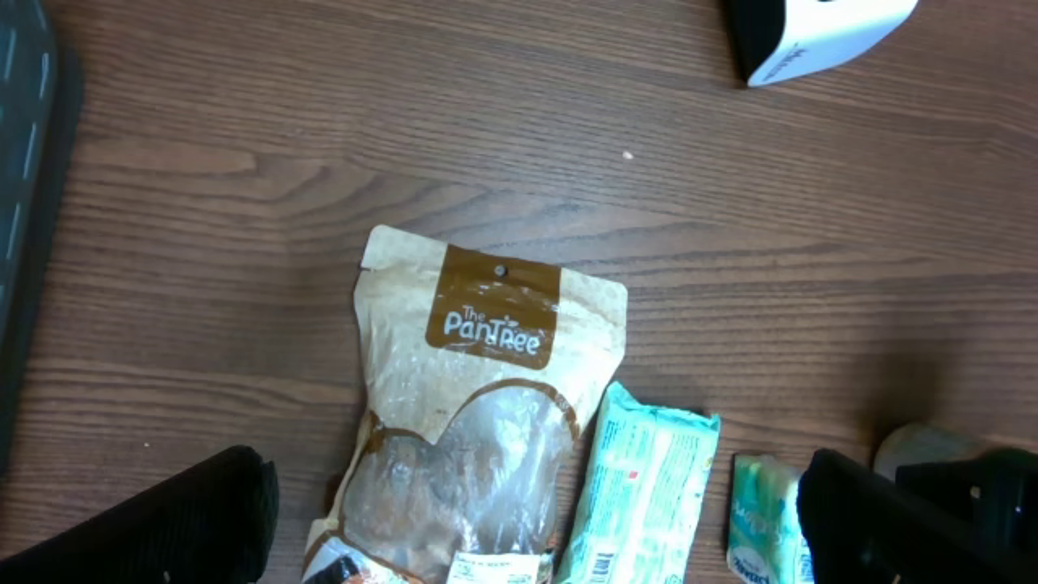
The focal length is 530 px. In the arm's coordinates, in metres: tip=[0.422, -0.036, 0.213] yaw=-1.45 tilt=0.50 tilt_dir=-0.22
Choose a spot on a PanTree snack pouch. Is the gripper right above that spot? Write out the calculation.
PanTree snack pouch: pixel (495, 331)
Where the gripper would land: (453, 360)
Gap right in the picture ≈ 0.023 m
Gap up in the picture ≈ 0.015 m
Picture right, in the arm's axes = (cos(yaw), sin(yaw)) = (cos(-1.45), sin(-1.45)) = (0.121, -0.993)
Picture up, in the arm's axes = (-sin(yaw), cos(yaw)) = (0.993, 0.121)
Move = gap right * picture right + gap up * picture up = 0.023 * (0.121, -0.993) + 0.015 * (0.993, 0.121) = (0.018, -0.021) m
Target = tip + move = (0.422, -0.036) + (0.018, -0.021) = (0.440, -0.057) m
Length of the move = sqrt(0.018^2 + (-0.021)^2) = 0.028 m
Lined up (within 0.02 m)? 0.028 >= 0.02, so no
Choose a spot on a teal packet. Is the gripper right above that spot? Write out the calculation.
Teal packet: pixel (654, 448)
Where the gripper would land: (453, 360)
Gap right in the picture ≈ 0.117 m
Gap up in the picture ≈ -0.052 m
Picture right, in the arm's axes = (cos(yaw), sin(yaw)) = (cos(-1.45), sin(-1.45)) = (0.121, -0.993)
Picture up, in the arm's axes = (-sin(yaw), cos(yaw)) = (0.993, 0.121)
Move = gap right * picture right + gap up * picture up = 0.117 * (0.121, -0.993) + (-0.052) * (0.993, 0.121) = (-0.037, -0.122) m
Target = tip + move = (0.422, -0.036) + (-0.037, -0.122) = (0.385, -0.158) m
Length of the move = sqrt((-0.037)^2 + (-0.122)^2) = 0.127 m
Lined up (within 0.02 m)? 0.127 >= 0.02, so no
